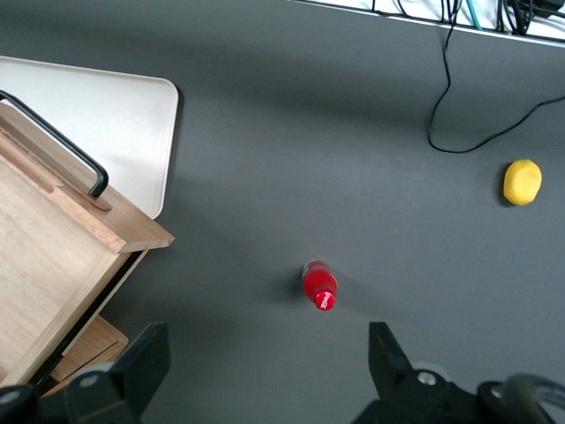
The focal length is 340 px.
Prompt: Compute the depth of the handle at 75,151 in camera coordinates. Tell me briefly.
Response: 37.3 cm from the camera.

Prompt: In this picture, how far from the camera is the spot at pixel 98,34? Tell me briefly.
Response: 63.4 cm from the camera.

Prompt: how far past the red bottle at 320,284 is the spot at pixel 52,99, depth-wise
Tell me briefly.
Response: My estimate is 15.1 cm.

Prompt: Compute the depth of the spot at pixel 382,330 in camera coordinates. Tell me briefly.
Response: It's 12.9 cm away.

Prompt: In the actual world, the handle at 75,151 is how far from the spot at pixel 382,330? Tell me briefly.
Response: 38.2 cm

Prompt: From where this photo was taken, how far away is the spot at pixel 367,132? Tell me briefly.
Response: Approximately 63.1 cm.

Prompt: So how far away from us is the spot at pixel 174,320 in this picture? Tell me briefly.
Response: 64.0 cm, roughly.

